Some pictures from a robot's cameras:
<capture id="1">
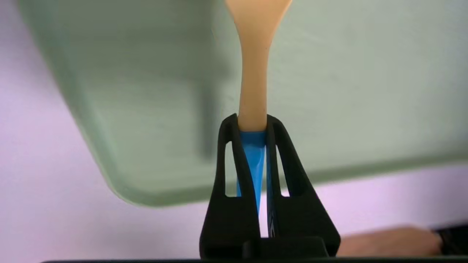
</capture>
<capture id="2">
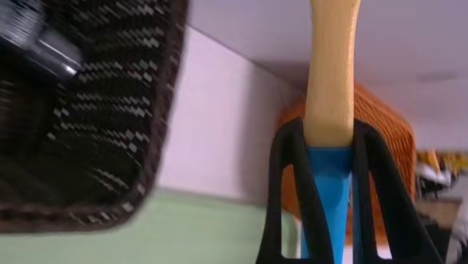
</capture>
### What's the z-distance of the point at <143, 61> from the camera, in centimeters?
Estimated at 27.3 cm.

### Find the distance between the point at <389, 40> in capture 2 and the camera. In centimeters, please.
Close to 37.3 cm.

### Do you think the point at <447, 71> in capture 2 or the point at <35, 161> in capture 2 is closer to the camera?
That would be the point at <35, 161> in capture 2.

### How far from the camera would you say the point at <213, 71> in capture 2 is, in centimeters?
The camera is 43.9 cm from the point at <213, 71> in capture 2.

